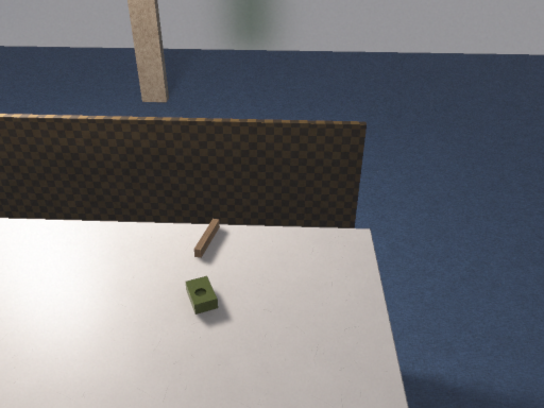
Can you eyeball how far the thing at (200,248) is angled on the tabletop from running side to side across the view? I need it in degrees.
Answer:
76
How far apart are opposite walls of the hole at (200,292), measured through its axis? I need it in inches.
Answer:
0.8
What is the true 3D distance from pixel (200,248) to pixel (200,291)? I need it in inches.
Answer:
4.9
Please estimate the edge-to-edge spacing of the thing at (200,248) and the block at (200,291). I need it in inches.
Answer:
3.2
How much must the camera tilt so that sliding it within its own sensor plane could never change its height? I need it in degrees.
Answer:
57
